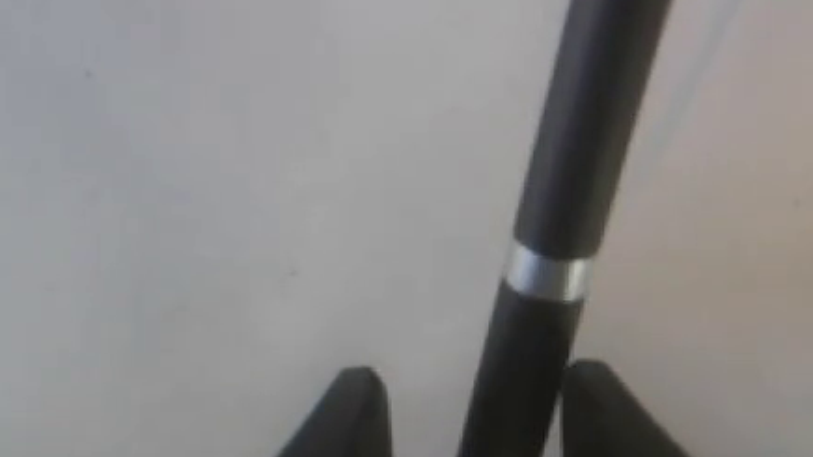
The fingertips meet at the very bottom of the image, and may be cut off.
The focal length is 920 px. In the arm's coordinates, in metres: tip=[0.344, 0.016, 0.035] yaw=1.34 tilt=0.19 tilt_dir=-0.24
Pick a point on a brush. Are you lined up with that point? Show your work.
Brush: at (608, 28)
Where the gripper would land: (466, 300)
Gap right in the picture ≈ 0.017 m
Gap up in the picture ≈ 0.047 m
Picture right, in the arm's axes = (cos(yaw), sin(yaw)) = (cos(1.34), sin(1.34)) = (0.229, 0.973)
Picture up, in the arm's axes = (-sin(yaw), cos(yaw)) = (-0.973, 0.229)
Move = gap right * picture right + gap up * picture up = 0.017 * (0.229, 0.973) + 0.047 * (-0.973, 0.229) = (-0.042, 0.027) m
New position = tip + move = (0.344, 0.016) + (-0.042, 0.027) = (0.302, 0.043) m
Length of the move = sqrt((-0.042)^2 + 0.027^2) = 0.050 m
Lined up (within 0.02 m)? 0.050 >= 0.02, so no
